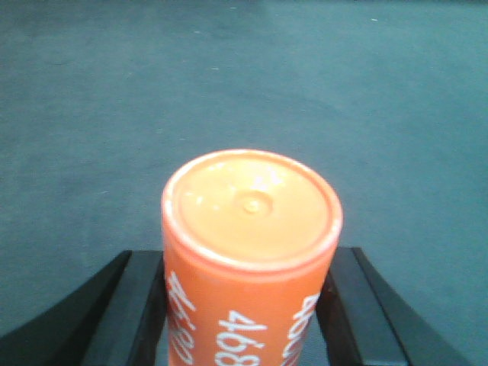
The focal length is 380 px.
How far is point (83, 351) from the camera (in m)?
0.074
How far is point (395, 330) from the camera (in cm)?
7.8
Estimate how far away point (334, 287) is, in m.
0.093
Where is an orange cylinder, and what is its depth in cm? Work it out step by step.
Position in the image: (253, 219)
Edge pixels: (164, 257), (332, 257)
Size in pixels = 332 − 164 = 168 px
True size ≈ 4.0 cm
Depth = focal length × true size ÷ size in pixels = 380 × 4.0 ÷ 168 = 9.0 cm
